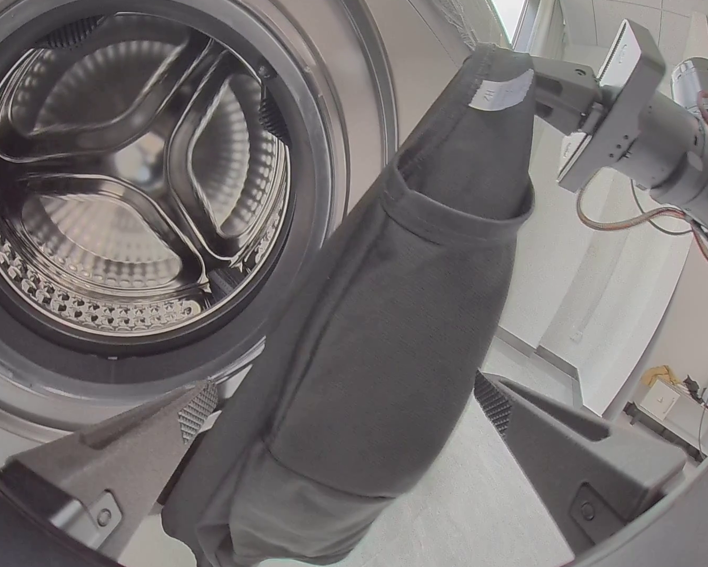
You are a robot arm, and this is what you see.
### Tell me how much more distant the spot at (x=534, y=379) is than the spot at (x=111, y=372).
roughly 138.2cm

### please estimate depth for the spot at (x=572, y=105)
roughly 10.5cm

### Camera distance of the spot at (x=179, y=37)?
roughly 25.9cm

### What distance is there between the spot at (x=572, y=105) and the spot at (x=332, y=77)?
roughly 16.4cm

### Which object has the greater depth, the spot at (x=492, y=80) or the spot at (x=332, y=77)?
the spot at (x=332, y=77)

